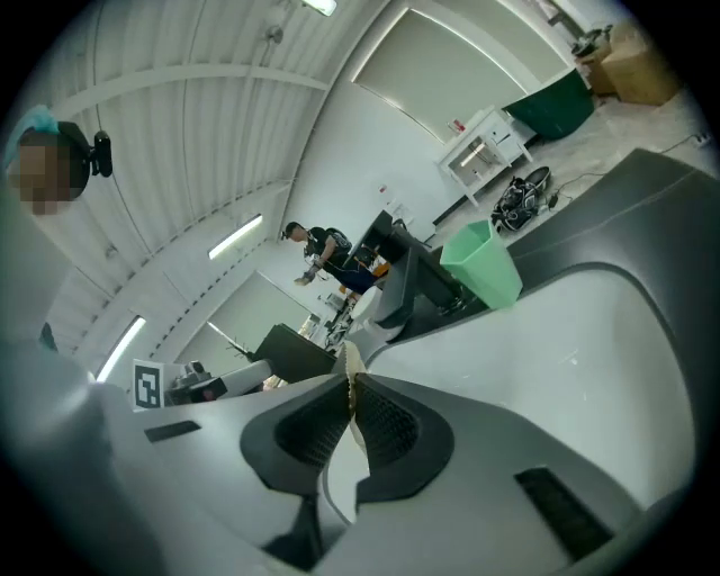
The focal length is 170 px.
How far back from the lens is the surface at (408, 324), in meters? -> 0.33 m
Tell me the distance between the surface at (494, 392) and the surface at (251, 177). [meters] -> 3.30 m
Is the surface at (213, 369) further away from the camera than the surface at (251, 177)? Return a boolean. -> true
Which is farther from the spot the photo was taken from, the surface at (494, 392) or the surface at (450, 194)? -> the surface at (450, 194)
the surface at (350, 232) or the surface at (420, 311) nearer to camera -> the surface at (420, 311)
